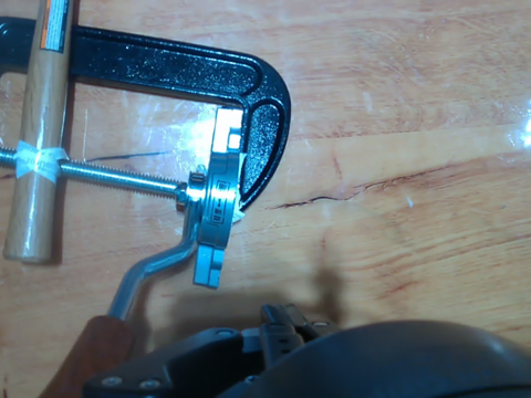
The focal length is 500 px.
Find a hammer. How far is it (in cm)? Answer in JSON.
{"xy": [39, 153], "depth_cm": 39.8}
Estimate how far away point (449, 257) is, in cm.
44.1
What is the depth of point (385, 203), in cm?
44.2
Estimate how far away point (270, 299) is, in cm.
44.2
